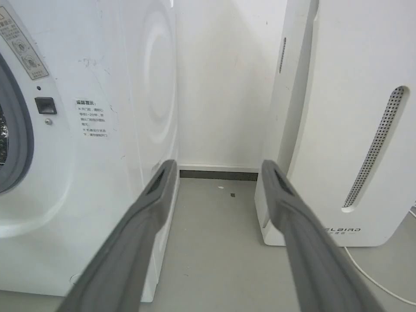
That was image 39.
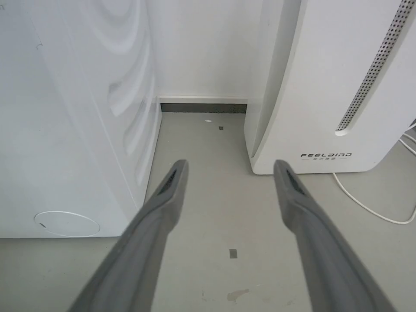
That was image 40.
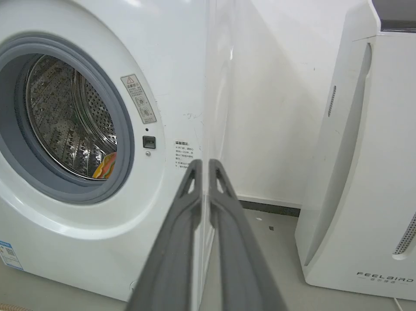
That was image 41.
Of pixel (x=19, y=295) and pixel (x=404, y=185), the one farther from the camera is pixel (x=19, y=295).
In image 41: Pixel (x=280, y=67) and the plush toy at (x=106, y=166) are twenty-six inches apart.
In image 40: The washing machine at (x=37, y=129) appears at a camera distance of ten inches.
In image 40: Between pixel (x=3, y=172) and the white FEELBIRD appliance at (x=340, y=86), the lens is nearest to pixel (x=3, y=172).
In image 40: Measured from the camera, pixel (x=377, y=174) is twenty-five inches away.
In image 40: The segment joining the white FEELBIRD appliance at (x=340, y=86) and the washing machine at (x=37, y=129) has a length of nineteen inches.
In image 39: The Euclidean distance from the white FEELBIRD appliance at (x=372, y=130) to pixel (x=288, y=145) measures seven inches.
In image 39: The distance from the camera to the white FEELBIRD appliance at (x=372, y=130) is seventeen inches.
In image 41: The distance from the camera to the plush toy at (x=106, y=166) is twenty-four inches.
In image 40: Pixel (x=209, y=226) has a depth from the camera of twenty-one inches.
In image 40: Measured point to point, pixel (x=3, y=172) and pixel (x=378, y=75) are twenty-six inches apart.
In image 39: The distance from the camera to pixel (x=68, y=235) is fifteen inches.
